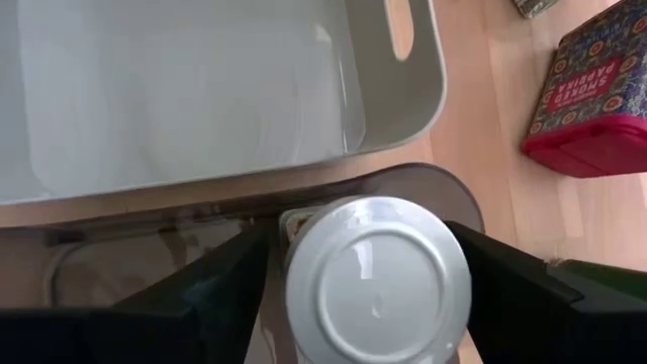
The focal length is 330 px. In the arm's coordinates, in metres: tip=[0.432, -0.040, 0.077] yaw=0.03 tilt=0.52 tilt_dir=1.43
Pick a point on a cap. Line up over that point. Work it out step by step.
Cap: at (376, 279)
Where the gripper would land: (354, 236)
Error right in the image ≈ -0.001 m
Error up in the image ≈ -0.009 m
Image right, in the arm's axes = (cos(yaw), sin(yaw)) = (cos(0.03), sin(0.03)) = (1.000, 0.030)
Image up, in the arm's axes = (-sin(yaw), cos(yaw)) = (-0.030, 1.000)
Move = error right × image right + error up × image up = -0.001 × (1.000, 0.030) + (-0.009) × (-0.030, 1.000) = (-0.001, -0.009) m
New position = tip + move = (0.432, -0.040) + (-0.001, -0.009) = (0.431, -0.049) m
Length of the move = √((-0.001)² + (-0.009)²) = 0.009 m
Lined up to begin with (within 0.02 m)? 0.009 < 0.02, so yes
